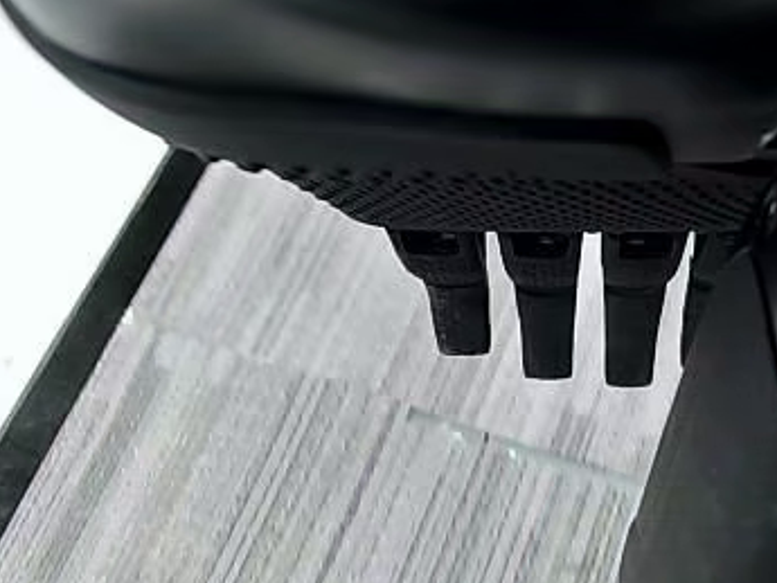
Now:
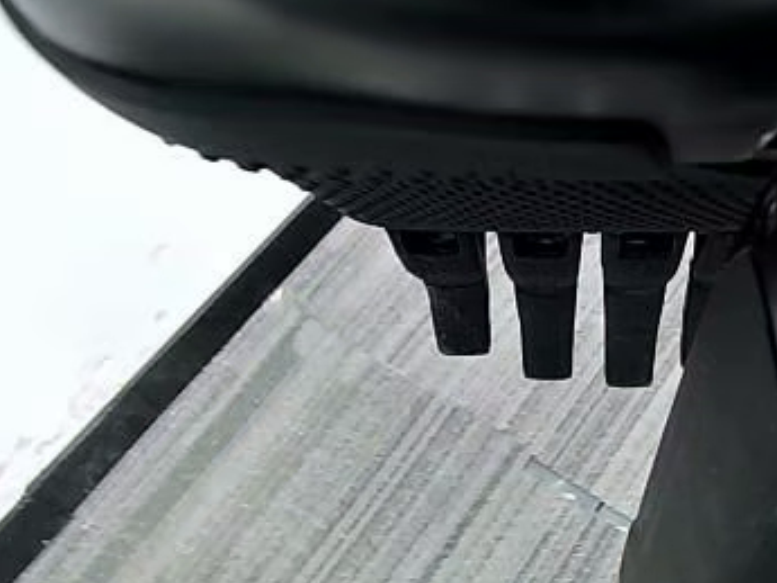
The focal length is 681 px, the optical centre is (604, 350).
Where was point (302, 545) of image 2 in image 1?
[209, 549]
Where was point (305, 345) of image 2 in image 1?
[167, 358]
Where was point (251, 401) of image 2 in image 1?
[126, 426]
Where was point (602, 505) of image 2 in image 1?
[489, 436]
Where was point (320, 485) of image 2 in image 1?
[213, 487]
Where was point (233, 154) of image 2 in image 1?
on the gripper
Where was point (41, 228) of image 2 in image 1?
out of view
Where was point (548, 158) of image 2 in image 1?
on the gripper
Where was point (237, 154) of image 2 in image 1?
on the gripper
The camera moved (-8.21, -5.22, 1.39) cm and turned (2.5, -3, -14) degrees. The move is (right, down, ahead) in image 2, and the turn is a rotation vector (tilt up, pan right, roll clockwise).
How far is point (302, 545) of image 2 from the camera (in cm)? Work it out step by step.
In image 1: (209, 549)
Lens distortion: small
Without the rotation = (209, 549) rotated by (-2.5, 3, 14) degrees = (212, 479)
Shift in x = 212 − 302 = -90 px
Pixels from centre = 212 − 604 = -392 px
Depth = (focal length × move right − pixels from centre × move ahead) / shift = (681 × (-8.21) − (-392) × 1.39) / (-90) = (-5591.01 − (-544.88)) / (-90) = -5046.13 / (-90) = 56.1 cm
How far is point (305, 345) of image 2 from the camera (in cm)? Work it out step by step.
In image 1: (167, 358)
Lens distortion: small
Without the rotation = (167, 358) rotated by (-2.5, 3, 14) degrees = (223, 288)
Shift in x = 223 − 305 = -82 px
Pixels from centre = 223 − 604 = -381 px
Depth = (focal length × move right − pixels from centre × move ahead) / shift = (681 × (-8.21) − (-381) × 1.39) / (-82) = (-5591.01 − (-529.59)) / (-82) = -5061.42 / (-82) = 61.7 cm
